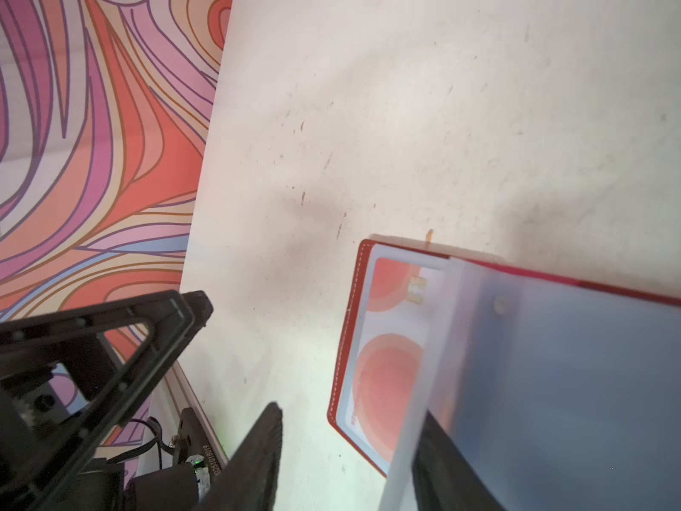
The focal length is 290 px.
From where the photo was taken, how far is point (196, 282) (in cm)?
41.5

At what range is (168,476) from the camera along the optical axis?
260 mm

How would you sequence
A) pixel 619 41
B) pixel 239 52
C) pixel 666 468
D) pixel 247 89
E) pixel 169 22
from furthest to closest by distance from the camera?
pixel 169 22
pixel 239 52
pixel 247 89
pixel 619 41
pixel 666 468

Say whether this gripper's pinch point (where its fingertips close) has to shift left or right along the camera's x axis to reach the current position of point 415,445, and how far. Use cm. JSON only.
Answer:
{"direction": "right", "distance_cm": 2.2}

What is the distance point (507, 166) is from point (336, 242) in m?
0.11

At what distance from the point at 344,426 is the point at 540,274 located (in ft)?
0.41

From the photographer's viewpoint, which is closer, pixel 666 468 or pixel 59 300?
pixel 666 468

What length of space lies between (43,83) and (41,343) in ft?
1.62

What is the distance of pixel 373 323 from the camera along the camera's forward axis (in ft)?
0.49

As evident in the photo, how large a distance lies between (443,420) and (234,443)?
0.23 meters

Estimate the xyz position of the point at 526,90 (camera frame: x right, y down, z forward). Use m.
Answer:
(0.077, -0.064, 0.117)

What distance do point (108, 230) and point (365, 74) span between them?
18.52 inches

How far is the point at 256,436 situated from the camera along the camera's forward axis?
3.01 inches

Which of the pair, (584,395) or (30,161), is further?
(30,161)

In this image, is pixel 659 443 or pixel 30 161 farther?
pixel 30 161

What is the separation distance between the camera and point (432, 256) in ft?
0.44

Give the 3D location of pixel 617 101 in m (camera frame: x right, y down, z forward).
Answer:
(0.093, -0.048, 0.096)

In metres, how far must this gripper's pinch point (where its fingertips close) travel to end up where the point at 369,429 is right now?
0.06

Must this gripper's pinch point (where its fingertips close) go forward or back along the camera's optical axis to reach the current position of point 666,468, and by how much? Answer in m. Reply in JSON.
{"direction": "back", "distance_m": 0.021}

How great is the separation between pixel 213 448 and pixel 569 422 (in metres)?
0.32

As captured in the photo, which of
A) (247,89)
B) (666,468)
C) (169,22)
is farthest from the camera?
(169,22)

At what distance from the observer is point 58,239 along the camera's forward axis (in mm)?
420

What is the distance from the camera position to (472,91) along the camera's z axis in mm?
135

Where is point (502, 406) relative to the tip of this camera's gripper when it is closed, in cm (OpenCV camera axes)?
(5.9, 0.0, 0.8)

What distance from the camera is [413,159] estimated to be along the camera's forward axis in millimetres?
156

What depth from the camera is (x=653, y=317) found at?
0.264 feet

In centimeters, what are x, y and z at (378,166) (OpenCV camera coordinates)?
(2.3, -5.1, 17.4)
